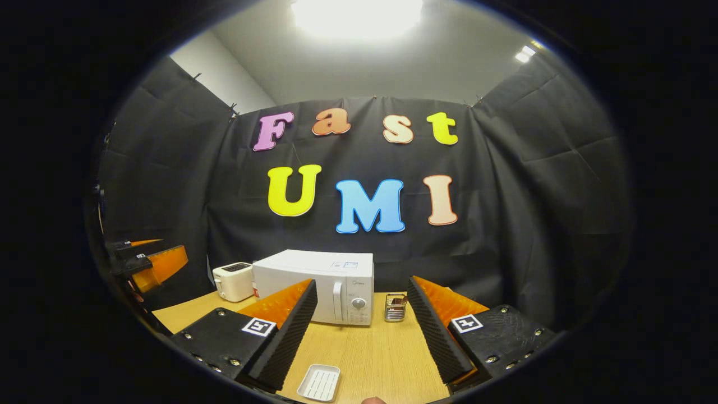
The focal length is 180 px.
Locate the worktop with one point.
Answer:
[371,359]

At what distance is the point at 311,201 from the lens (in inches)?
36.26

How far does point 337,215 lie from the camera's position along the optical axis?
918 mm

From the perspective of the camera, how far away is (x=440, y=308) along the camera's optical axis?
0.092m

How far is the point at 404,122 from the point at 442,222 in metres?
0.711

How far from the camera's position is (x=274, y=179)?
948 mm

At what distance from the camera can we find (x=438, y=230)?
2.869 feet

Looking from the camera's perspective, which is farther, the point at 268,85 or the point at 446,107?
the point at 268,85

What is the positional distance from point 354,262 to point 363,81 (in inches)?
92.24

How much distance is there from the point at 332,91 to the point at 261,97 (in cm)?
103.7

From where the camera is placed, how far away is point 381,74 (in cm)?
163.5

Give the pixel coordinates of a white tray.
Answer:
(319, 382)

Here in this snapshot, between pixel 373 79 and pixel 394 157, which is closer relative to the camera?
pixel 394 157

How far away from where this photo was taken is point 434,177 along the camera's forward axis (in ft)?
3.011

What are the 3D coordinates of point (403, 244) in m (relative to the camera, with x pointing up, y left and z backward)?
(-0.225, -0.217, -0.882)

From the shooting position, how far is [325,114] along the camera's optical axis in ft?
3.294

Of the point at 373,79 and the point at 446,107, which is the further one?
the point at 373,79

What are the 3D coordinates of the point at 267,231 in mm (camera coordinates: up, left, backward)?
(-163, 530, -915)

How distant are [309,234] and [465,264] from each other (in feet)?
2.847
